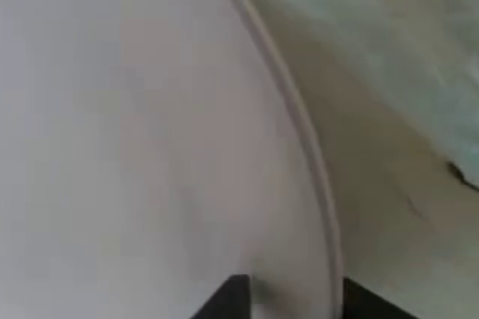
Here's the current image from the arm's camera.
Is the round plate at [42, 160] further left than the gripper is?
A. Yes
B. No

A

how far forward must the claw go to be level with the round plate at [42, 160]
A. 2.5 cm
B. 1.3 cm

A

